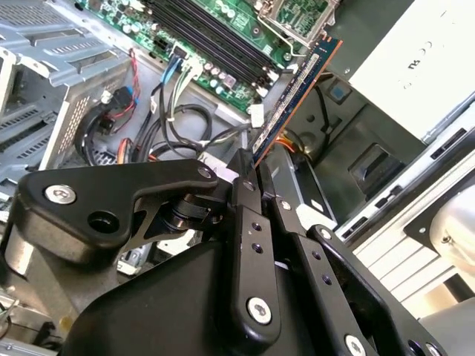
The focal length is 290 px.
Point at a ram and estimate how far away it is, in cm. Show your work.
Pixel: (297, 93)
Endpoints: (253, 156), (332, 38)
Size in pixels = √((332 − 253)² + (156 − 38)²) = 142 px
Physical size ≈ 6.5 cm
Depth = focal length × physical size / size in pixels = 290 × 6.5 / 142 = 13.3 cm
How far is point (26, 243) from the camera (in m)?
0.065
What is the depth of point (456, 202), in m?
0.418
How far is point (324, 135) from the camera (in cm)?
37.3
